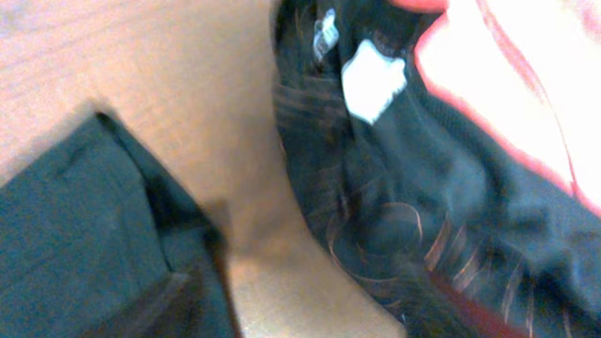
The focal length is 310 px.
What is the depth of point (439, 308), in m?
0.064
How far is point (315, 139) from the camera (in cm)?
16.4
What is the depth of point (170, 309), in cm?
7.2
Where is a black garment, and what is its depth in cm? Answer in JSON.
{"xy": [424, 207], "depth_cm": 14.9}
